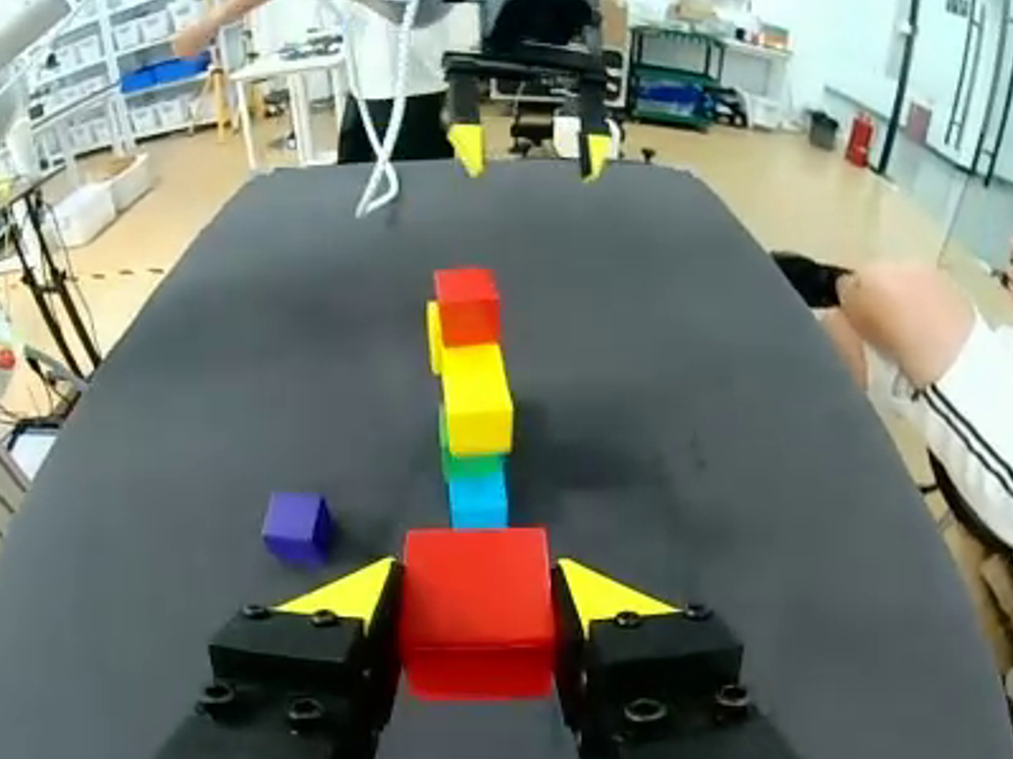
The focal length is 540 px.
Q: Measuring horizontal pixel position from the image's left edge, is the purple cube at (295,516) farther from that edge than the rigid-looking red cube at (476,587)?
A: No
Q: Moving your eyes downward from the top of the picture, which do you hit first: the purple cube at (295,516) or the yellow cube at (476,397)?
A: The yellow cube
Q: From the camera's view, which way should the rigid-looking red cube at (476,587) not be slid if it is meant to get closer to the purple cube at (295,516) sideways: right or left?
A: Right
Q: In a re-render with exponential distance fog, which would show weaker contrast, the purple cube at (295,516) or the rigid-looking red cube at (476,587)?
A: The purple cube
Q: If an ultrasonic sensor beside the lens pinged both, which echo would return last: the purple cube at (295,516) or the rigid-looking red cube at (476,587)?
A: The purple cube
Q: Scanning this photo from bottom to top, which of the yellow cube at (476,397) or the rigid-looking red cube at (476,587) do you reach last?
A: The yellow cube
